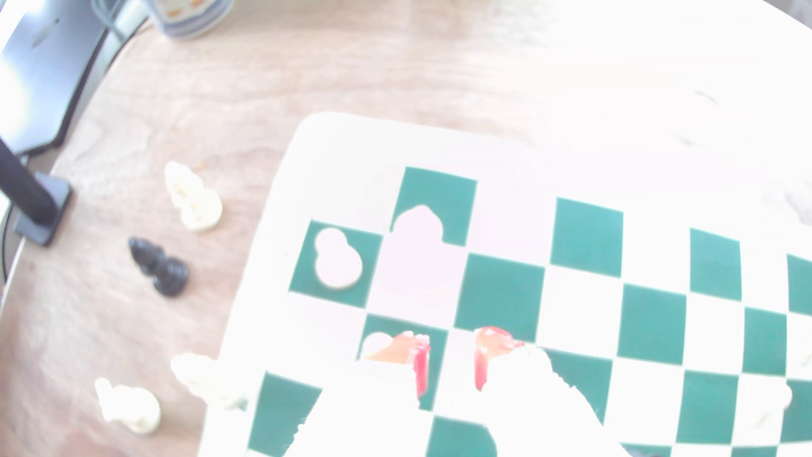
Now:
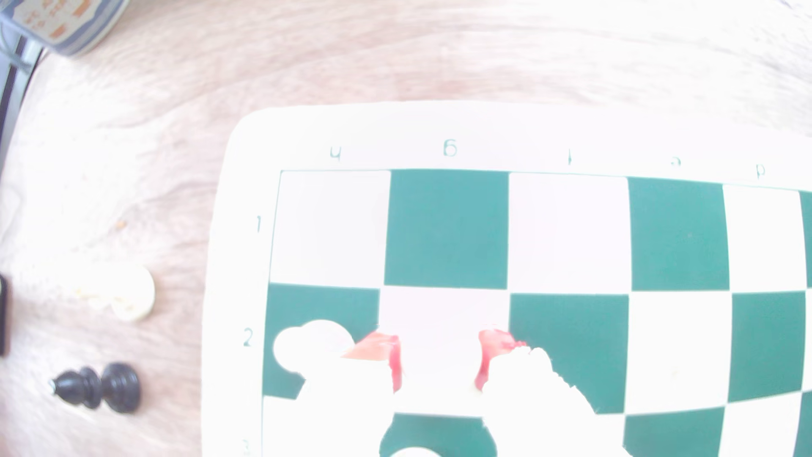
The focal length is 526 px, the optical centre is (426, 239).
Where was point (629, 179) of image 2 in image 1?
[558, 199]
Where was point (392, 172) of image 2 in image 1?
[406, 168]
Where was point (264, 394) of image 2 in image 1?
[291, 290]
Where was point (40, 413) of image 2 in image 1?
[75, 295]
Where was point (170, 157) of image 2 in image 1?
[252, 130]
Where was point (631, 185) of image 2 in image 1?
[558, 202]
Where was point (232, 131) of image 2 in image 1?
[302, 123]
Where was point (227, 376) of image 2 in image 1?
[264, 276]
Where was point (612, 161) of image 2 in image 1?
[548, 185]
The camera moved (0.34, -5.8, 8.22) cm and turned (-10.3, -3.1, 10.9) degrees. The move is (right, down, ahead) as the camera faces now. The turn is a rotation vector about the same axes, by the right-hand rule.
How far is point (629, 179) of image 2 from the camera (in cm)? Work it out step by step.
In image 1: (558, 199)
Lens distortion: too large to triangulate
Depth ≈ 15.5 cm
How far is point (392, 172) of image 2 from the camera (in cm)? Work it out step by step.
In image 1: (406, 168)
Lens distortion: small
With the camera's turn undone = (406, 168) rotated by (10.3, 3.1, -10.9) degrees = (411, 72)
Disparity in y = 72 - 172 = -100 px
Pixels from centre = 72 - 239 = -167 px
Depth = (focal length · move down - pixels from centre · move ahead) / disparity = (526 · (-5.8) - (-167) · 8.22) / (-100) = (-3050.8 - (-1372.74)) / (-100) = -1678.06 / (-100) = 16.8 cm
